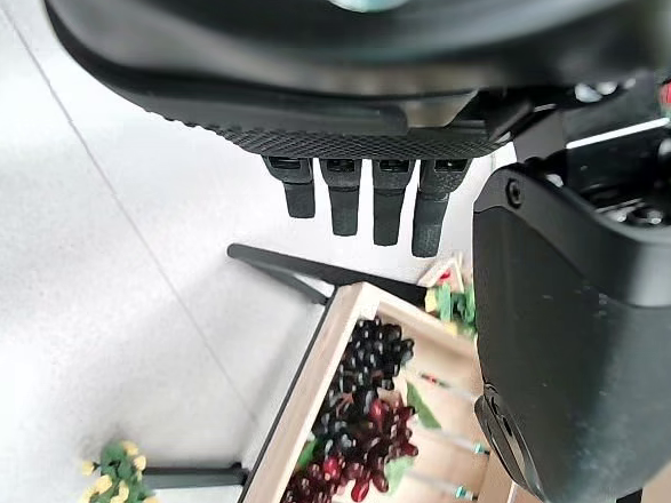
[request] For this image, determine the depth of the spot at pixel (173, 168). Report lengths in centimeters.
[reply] 58.7cm
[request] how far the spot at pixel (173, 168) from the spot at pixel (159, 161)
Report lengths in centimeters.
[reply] 2.2cm
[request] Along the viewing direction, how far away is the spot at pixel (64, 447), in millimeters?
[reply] 526mm
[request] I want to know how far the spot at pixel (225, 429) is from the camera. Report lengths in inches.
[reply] 28.7in
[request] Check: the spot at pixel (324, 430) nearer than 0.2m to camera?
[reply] no
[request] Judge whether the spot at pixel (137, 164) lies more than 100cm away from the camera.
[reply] no
